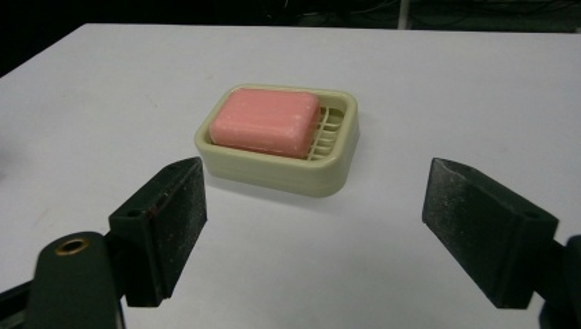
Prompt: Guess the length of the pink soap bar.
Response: Around 7.8cm.

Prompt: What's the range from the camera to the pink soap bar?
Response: Around 21.9cm.

